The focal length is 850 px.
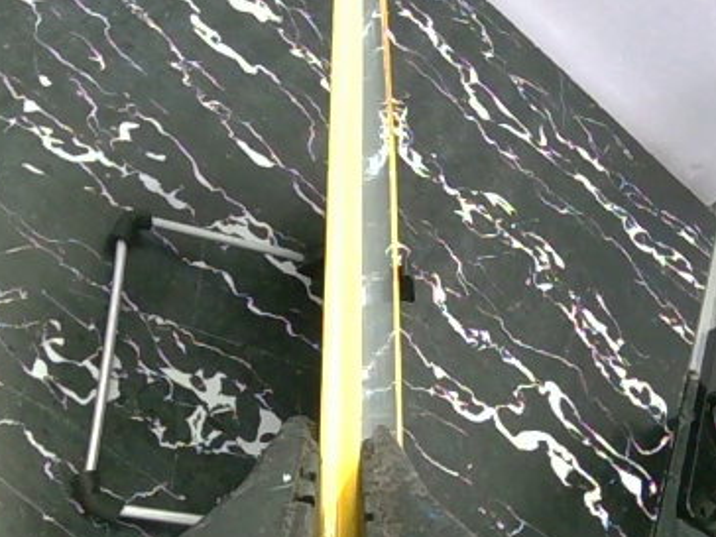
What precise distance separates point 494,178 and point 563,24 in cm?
23.0

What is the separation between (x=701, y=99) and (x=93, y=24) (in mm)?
541

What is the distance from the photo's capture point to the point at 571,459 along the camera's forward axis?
52.0 centimetres

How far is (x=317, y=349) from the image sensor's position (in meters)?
0.460

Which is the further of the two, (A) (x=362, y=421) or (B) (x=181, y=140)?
(B) (x=181, y=140)

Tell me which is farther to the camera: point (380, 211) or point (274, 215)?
point (274, 215)

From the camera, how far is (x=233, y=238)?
462mm

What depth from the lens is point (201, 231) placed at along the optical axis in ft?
1.491

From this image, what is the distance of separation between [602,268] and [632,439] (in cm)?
14.2

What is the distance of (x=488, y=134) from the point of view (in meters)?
0.653

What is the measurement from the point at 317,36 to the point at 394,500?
21.14 inches

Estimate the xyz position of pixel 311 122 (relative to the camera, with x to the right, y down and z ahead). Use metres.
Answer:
(-0.029, -0.091, 0.550)

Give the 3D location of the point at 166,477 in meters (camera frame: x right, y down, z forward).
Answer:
(-0.086, 0.093, 0.373)

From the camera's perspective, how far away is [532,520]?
47.6 centimetres

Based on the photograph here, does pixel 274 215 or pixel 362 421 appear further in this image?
pixel 274 215

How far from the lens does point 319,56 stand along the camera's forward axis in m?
0.590

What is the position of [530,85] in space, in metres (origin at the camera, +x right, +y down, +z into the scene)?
(0.144, -0.152, 0.728)

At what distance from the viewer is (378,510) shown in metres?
0.096

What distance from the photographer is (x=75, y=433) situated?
36.1 centimetres

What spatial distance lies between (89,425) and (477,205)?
327mm

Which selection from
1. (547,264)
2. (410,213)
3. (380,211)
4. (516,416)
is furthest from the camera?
(547,264)

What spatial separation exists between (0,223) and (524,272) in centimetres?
34.2

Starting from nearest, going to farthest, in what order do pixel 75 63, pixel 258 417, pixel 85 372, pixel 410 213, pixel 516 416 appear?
pixel 85 372, pixel 258 417, pixel 75 63, pixel 516 416, pixel 410 213
